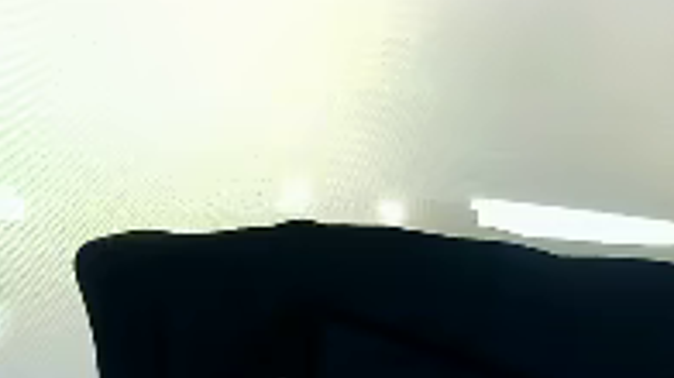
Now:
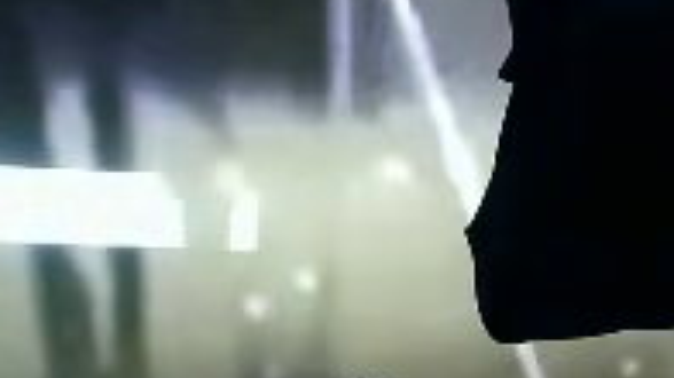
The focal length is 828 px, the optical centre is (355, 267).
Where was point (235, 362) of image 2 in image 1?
out of view
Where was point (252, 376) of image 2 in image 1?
out of view
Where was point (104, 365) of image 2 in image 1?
out of view
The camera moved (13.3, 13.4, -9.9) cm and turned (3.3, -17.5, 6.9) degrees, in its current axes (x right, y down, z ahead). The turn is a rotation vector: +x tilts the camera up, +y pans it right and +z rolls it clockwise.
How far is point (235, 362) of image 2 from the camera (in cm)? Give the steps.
In image 1: out of view, so can't triangulate
Depth by eye ≈ 44.0 cm
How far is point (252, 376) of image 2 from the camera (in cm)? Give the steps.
In image 1: out of view, so can't triangulate
Depth by eye ≈ 44.3 cm
